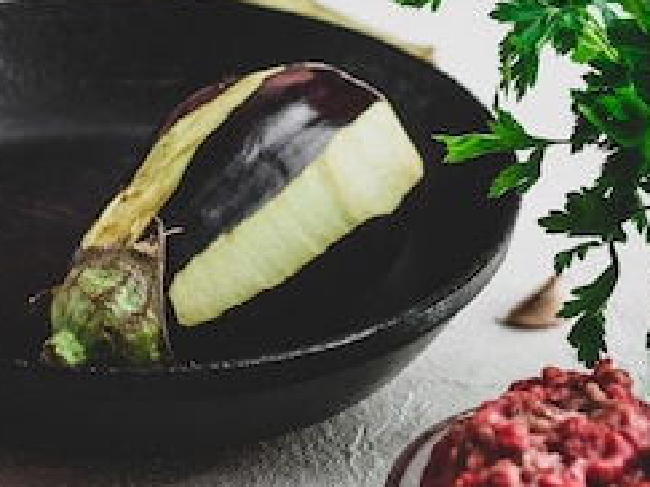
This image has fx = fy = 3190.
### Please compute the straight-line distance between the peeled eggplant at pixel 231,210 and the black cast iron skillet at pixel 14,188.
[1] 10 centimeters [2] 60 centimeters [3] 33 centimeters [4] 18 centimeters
4

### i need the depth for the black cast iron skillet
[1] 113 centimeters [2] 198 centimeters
1

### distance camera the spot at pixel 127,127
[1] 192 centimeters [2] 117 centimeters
2

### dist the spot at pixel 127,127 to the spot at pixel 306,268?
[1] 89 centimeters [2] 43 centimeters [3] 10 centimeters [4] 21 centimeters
4

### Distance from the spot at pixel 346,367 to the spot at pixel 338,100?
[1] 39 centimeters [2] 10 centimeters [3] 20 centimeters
2

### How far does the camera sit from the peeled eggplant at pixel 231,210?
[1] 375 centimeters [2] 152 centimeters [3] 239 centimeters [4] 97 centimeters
4

